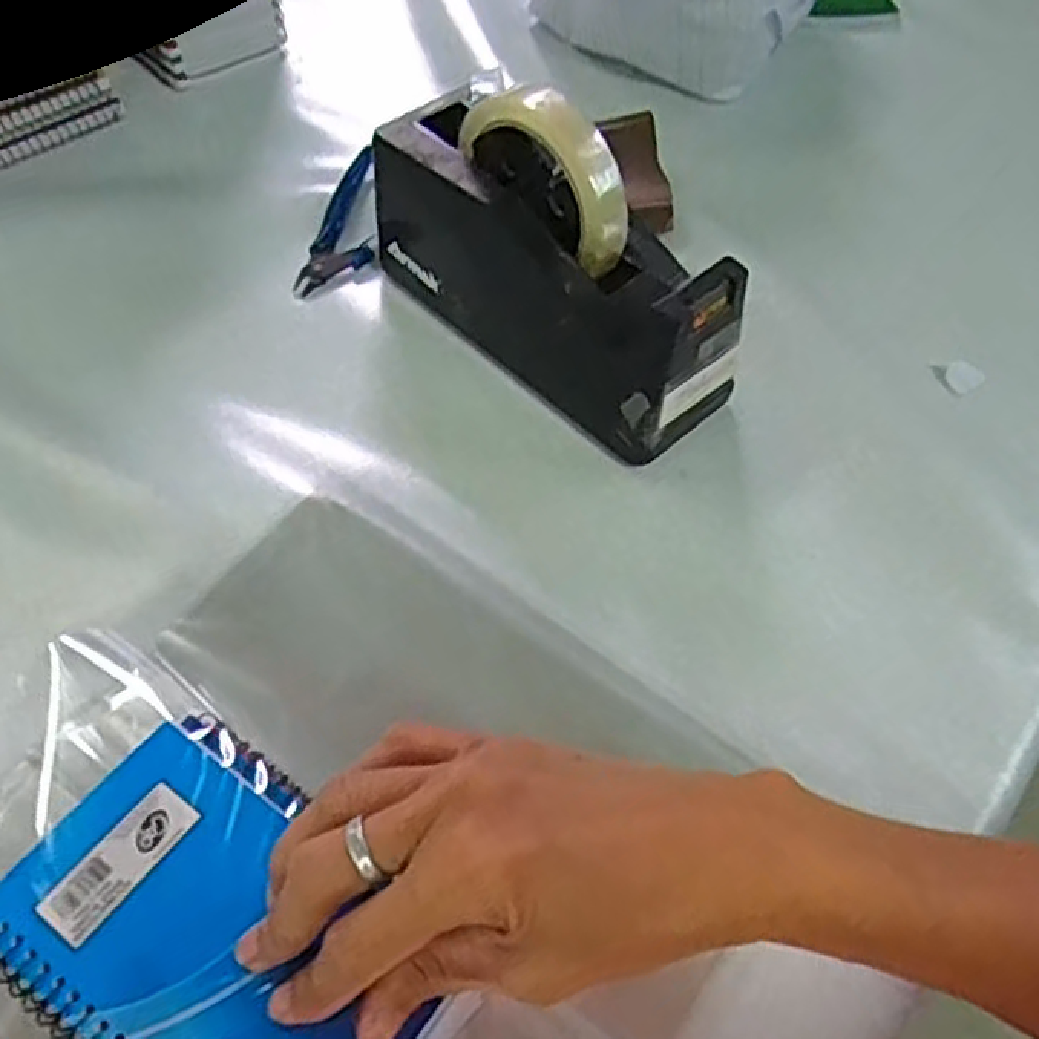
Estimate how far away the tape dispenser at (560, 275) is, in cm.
47.7
